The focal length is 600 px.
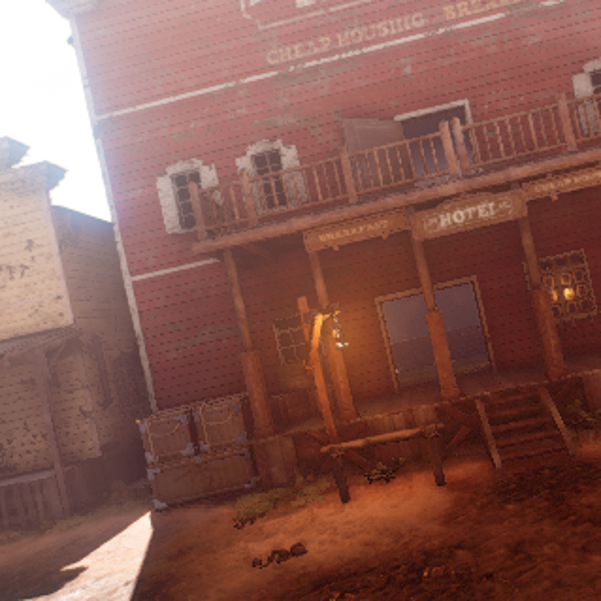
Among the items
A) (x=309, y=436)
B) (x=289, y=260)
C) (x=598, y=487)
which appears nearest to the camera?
(x=598, y=487)

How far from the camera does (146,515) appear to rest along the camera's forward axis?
11902 millimetres

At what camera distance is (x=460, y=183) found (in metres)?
10.6

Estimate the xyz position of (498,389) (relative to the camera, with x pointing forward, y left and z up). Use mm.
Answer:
(10722, -3693, -1654)

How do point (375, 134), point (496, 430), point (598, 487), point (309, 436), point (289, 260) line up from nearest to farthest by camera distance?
1. point (598, 487)
2. point (496, 430)
3. point (309, 436)
4. point (375, 134)
5. point (289, 260)

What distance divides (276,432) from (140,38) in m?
10.2

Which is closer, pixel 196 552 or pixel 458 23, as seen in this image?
pixel 196 552

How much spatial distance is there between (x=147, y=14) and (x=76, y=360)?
28.0ft

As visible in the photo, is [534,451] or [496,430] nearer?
[534,451]

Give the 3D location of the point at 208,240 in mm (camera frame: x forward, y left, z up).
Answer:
(11467, 1621, 1078)

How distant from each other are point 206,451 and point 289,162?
271 inches

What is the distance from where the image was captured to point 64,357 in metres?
15.4

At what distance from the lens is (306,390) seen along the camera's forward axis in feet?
44.3

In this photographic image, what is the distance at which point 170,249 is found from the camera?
15115 millimetres

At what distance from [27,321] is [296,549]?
1081cm

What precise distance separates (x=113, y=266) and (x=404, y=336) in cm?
1258

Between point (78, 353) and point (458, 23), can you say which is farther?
point (78, 353)

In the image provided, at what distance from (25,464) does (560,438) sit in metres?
12.7

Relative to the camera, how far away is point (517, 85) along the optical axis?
13.6m

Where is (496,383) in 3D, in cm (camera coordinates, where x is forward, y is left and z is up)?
(1159, -395, -167)

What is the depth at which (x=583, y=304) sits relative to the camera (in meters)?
13.2

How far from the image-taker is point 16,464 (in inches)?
613

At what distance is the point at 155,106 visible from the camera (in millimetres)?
15332
